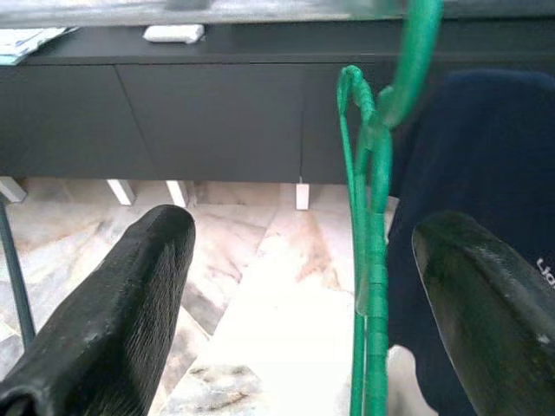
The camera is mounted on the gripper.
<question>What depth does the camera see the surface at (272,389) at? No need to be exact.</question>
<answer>0.80m</answer>
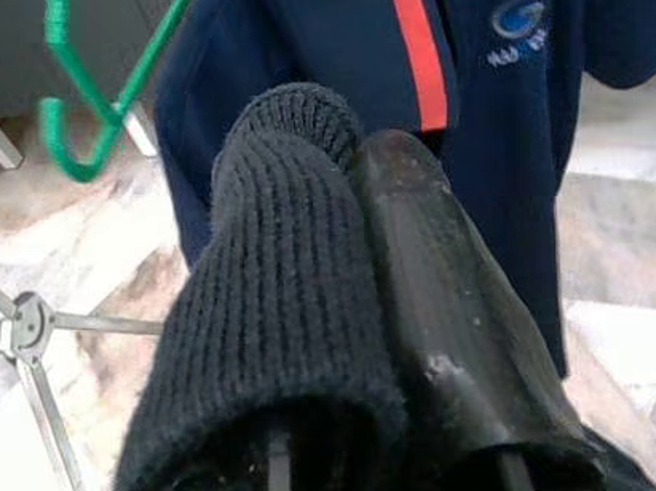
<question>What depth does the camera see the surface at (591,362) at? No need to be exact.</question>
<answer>0.89m</answer>
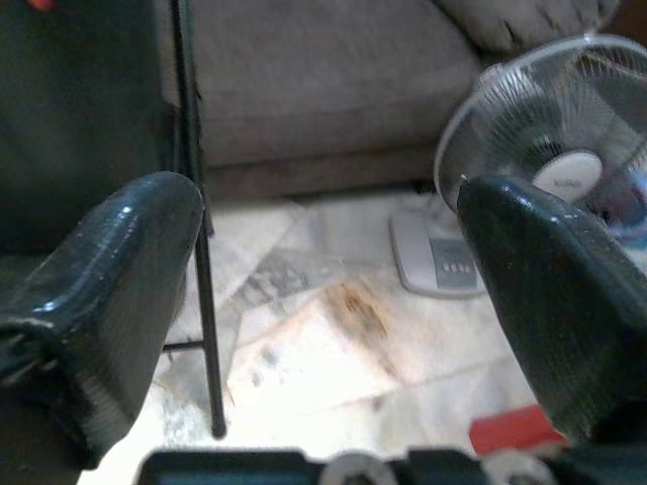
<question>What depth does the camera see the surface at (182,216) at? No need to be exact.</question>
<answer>0.09m</answer>
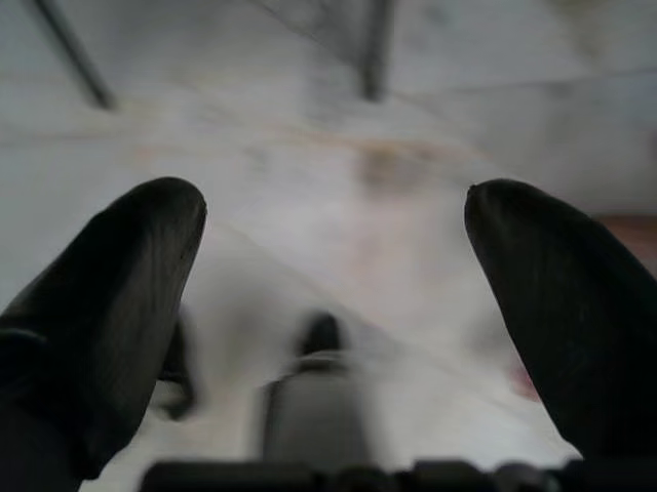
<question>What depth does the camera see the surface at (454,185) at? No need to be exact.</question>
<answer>0.65m</answer>
